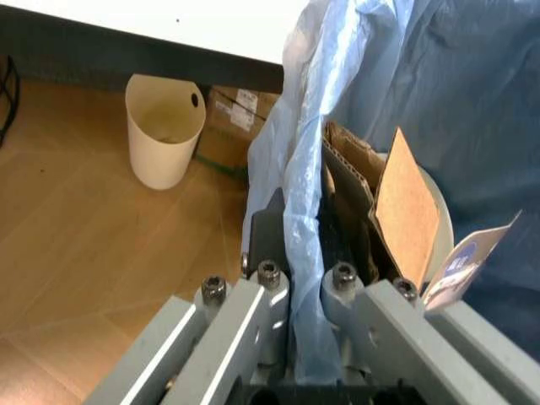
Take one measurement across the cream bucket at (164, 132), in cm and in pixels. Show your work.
Physical size ≈ 21.3 cm
Opposite edges: (127, 132), (200, 132)
Apparent size = 200 - 127 = 73 px
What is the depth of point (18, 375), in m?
0.646
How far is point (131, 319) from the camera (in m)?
0.784
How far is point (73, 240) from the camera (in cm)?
79.0
